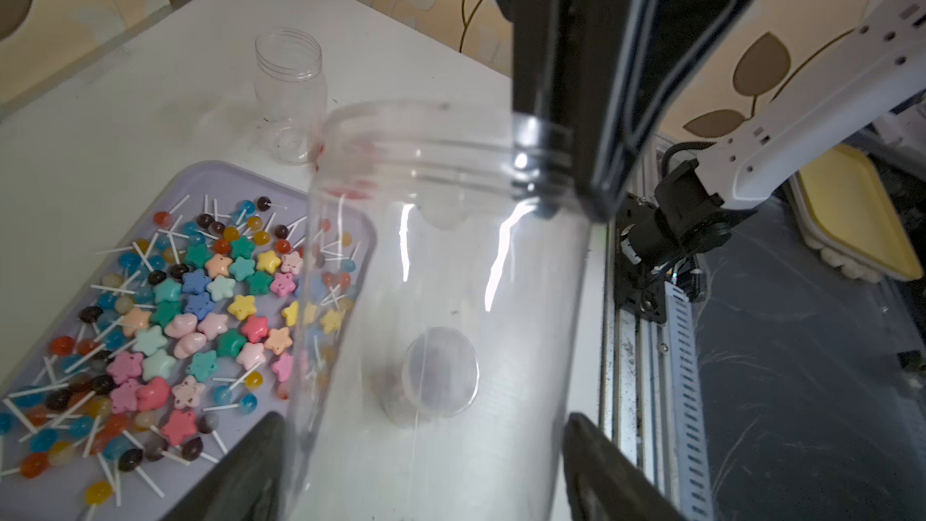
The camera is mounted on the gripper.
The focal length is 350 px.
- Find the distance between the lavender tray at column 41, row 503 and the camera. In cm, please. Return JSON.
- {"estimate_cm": 24}
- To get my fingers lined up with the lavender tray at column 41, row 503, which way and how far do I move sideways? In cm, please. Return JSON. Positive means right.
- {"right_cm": -27}
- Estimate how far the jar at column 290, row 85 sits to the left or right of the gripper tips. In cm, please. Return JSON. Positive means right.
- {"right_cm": -13}
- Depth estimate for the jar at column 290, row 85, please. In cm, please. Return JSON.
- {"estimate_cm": 34}
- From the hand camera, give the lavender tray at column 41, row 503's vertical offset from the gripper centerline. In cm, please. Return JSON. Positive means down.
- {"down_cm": 18}
